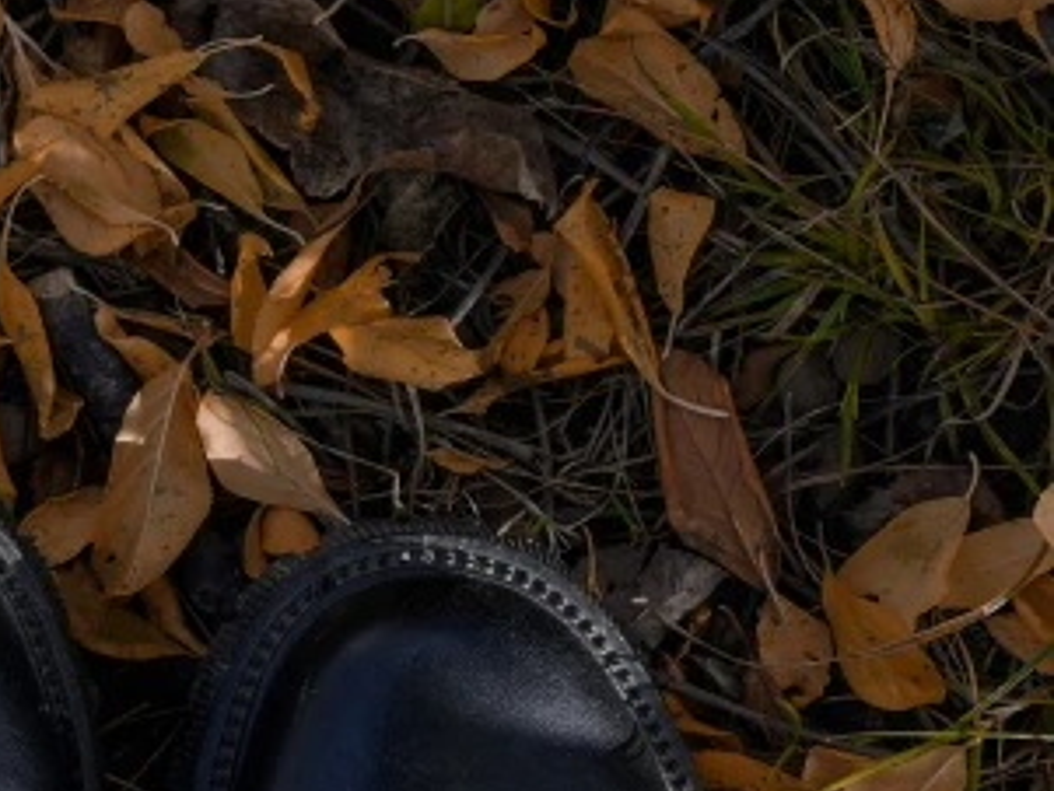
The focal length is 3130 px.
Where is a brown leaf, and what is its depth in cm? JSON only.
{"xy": [712, 470], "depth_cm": 61.7}
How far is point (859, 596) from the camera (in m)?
0.617
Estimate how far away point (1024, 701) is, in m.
0.622
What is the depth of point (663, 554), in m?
0.628
